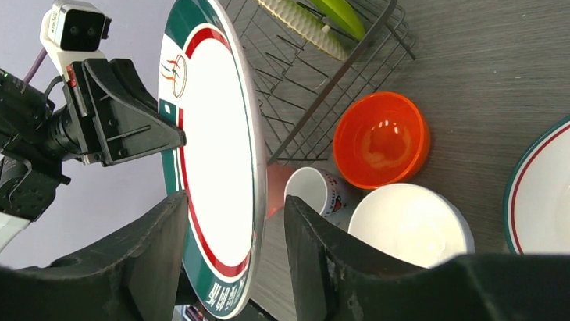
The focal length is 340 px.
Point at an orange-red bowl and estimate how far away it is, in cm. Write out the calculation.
Pixel: (382, 131)
Endpoints: (333, 151), (427, 126)
Size in pixels = sqrt((427 - 333)^2 + (151 - 126)^2) = 97 px
Physical size ≈ 11.3 cm
Depth = focal length * physical size / size in pixels = 340 * 11.3 / 97 = 39.6 cm
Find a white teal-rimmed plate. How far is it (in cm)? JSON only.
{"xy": [536, 196], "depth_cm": 29.0}
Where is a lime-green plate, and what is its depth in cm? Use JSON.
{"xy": [332, 11], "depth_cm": 39.5}
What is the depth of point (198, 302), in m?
0.692
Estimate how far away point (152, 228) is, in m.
0.097
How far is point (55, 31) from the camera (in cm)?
31.4
